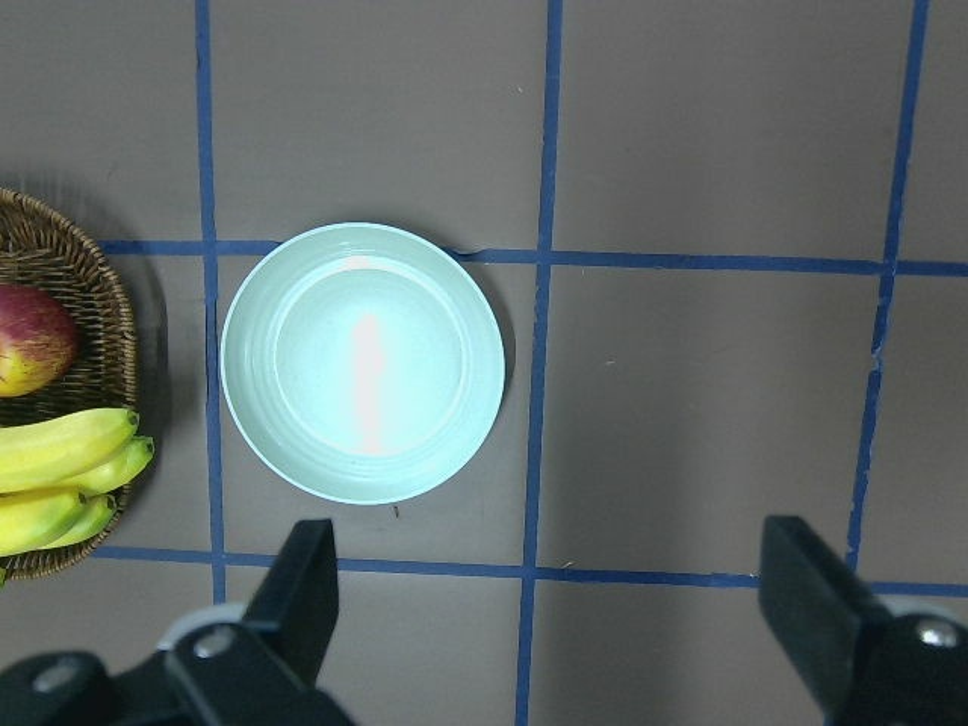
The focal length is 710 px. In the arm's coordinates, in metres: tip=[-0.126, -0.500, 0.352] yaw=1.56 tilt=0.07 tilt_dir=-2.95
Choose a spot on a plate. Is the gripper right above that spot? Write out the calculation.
Plate: pixel (360, 362)
Spot straight below the gripper: (531, 346)
Offset right in the image ≈ -0.123 m
Offset up in the image ≈ -0.009 m
Image right, in the arm's axes = (cos(yaw), sin(yaw)) = (cos(1.56), sin(1.56)) = (0.011, 1.000)
Image up, in the arm's axes = (-sin(yaw), cos(yaw)) = (-1.000, 0.011)
Move = offset right · image right + offset up · image up = -0.123 · (0.011, 1.000) + (-0.009) · (-1.000, 0.011) = (0.008, -0.123) m
New position = tip + move = (-0.126, -0.500) + (0.008, -0.123) = (-0.118, -0.623) m
Distance to move = √(0.008² + (-0.123)²) = 0.123 m
Lined up (within 0.02 m)? 0.123 ≥ 0.02, so no
